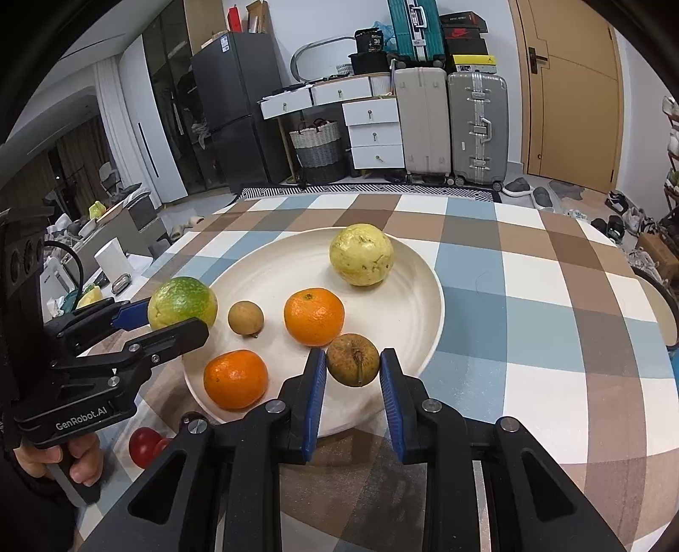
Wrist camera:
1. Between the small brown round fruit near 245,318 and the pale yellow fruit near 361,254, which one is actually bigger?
pale yellow fruit
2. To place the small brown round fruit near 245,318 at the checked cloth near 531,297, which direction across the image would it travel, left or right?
right
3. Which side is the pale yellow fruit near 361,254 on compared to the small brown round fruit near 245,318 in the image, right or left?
right
